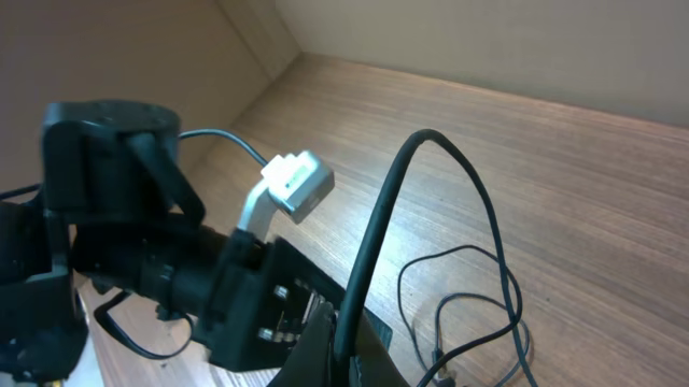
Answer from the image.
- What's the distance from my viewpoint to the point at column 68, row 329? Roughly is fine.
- It's about 195 mm away.
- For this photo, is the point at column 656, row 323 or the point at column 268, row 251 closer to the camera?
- The point at column 268, row 251 is closest.
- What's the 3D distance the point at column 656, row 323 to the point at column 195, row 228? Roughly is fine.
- About 420 mm apart.
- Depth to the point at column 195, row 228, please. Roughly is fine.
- Around 212 mm.
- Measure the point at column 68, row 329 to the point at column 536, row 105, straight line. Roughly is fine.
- I'd say 591 mm.
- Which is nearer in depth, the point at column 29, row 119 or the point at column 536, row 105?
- The point at column 536, row 105 is closer to the camera.
